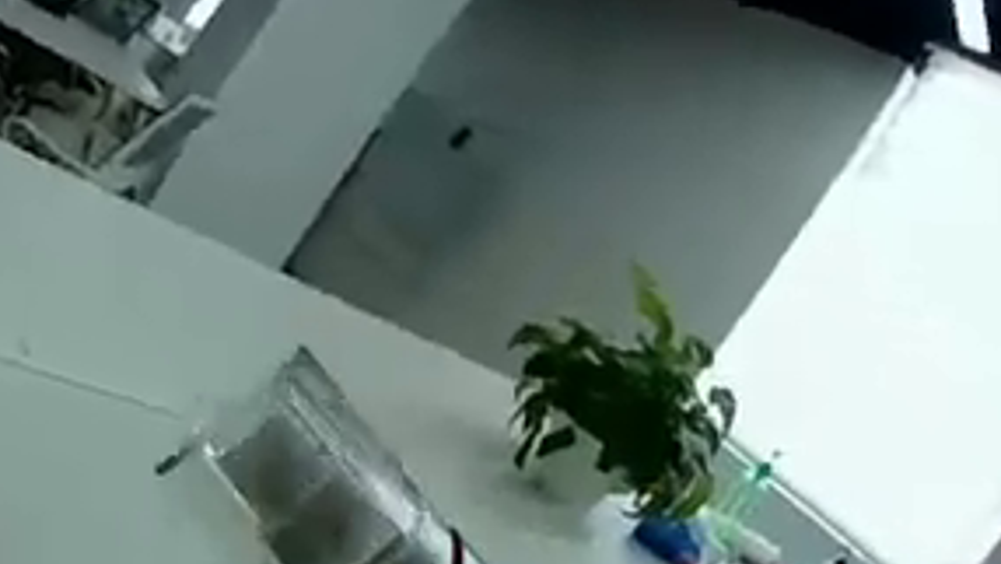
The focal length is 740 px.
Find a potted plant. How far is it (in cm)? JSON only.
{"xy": [610, 415], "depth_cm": 110.6}
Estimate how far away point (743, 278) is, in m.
2.726
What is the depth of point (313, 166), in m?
3.061
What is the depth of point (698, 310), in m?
2.784
